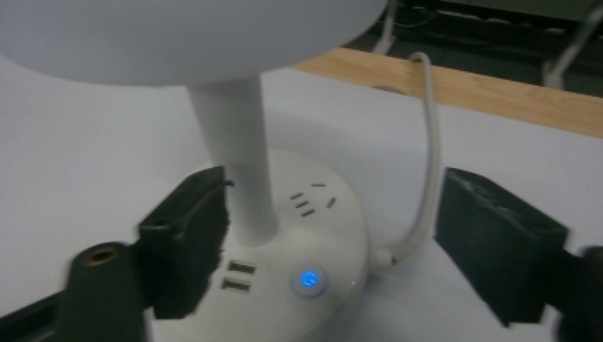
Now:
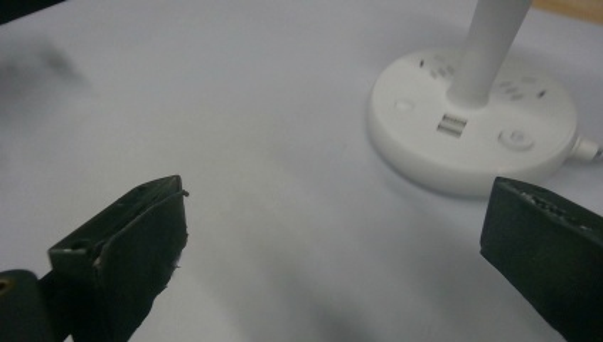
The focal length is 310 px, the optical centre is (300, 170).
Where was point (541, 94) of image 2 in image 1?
[331, 204]
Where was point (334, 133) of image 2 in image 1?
hidden
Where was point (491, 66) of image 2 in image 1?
[257, 207]
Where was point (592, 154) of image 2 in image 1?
[388, 262]
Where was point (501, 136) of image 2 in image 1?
[292, 279]
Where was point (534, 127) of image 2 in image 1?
[327, 254]
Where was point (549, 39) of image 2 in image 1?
[345, 111]
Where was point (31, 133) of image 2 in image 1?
out of view
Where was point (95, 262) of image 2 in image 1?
on the gripper
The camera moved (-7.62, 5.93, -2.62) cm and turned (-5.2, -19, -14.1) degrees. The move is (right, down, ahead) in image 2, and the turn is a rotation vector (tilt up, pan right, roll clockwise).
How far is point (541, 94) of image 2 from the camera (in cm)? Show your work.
Match in image 1: (331, 204)
Lens distortion: small
With the camera's turn undone = (331, 204) rotated by (5.2, 19, 14.1) degrees = (434, 198)
Disparity in x = 434 - 541 = -107 px
Pixels from centre = 434 - 300 = 134 px
Depth = (focal length * move right - pixels from centre * move ahead) / disparity = (310 * (-7.62) - 134 * (-2.62)) / (-107) = (-2362.2 - (-351.08)) / (-107) = -2011.12 / (-107) = 18.8 cm
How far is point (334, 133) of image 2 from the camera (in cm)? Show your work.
Match in image 1: hidden, so can't triangulate
Depth: about 22.5 cm
